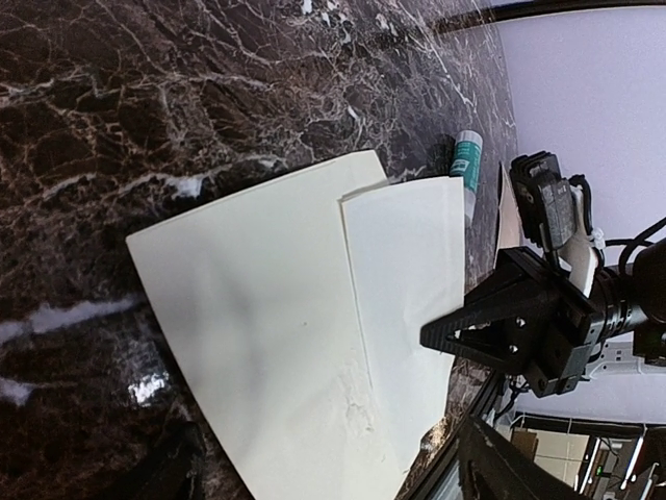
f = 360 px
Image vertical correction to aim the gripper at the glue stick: up
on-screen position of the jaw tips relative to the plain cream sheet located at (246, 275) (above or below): below
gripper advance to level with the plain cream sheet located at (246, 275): 3.6 cm
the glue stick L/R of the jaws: right
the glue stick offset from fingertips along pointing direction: 19.8 cm
